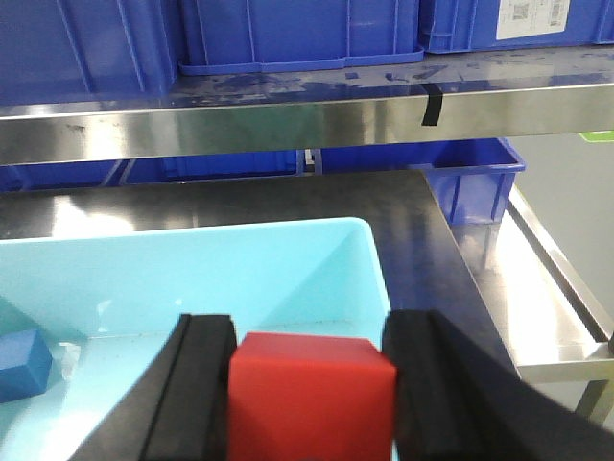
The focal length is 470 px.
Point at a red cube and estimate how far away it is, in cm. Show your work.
Location: (312, 398)
Endpoints: (229, 397), (394, 397)
Apparent span = 394 - 229 = 165 px
Physical span ~ 3.2 cm
Distance = focal length * physical span / apparent span = 470 * 3.2 / 165 = 9.1 cm
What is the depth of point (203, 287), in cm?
37.9
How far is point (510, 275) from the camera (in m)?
1.026
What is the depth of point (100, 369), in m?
0.373
